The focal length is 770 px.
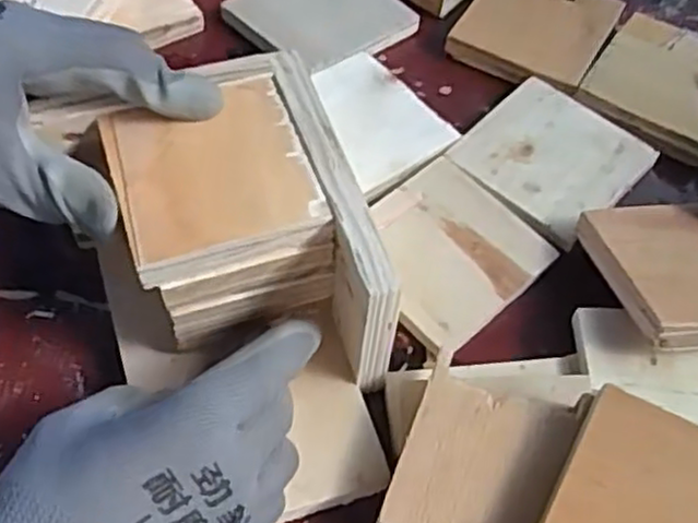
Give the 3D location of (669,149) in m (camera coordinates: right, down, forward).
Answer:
(0.188, -0.065, 0.466)

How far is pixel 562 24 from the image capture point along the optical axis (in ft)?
1.68

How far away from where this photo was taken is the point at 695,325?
13.94 inches

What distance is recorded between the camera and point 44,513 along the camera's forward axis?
0.792ft

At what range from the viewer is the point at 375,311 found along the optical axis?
0.31 metres

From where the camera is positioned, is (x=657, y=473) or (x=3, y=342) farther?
(x=3, y=342)

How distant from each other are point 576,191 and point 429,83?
122 mm

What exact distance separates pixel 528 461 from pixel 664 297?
10.8 cm

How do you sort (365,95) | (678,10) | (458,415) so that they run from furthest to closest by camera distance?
(678,10)
(365,95)
(458,415)

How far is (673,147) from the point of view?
1.525 feet

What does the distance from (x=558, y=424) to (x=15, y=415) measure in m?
0.25

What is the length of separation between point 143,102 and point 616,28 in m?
0.33

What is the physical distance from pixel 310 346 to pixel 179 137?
4.38 inches

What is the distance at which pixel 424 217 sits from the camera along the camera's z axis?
42.9cm

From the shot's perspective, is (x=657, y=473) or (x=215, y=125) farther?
(x=215, y=125)

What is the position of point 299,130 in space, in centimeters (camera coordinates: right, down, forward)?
(-2.2, -5.7, 35.0)

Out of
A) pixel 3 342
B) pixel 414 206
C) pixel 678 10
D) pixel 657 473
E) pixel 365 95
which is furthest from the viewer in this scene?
pixel 678 10

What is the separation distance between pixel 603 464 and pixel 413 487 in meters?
0.08

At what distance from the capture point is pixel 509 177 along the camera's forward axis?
1.477ft

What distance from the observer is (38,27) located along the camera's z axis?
334 millimetres

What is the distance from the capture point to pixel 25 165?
13.05 inches

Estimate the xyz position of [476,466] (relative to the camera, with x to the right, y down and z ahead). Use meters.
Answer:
(0.055, 0.088, 0.323)

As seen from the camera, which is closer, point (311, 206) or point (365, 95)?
point (311, 206)
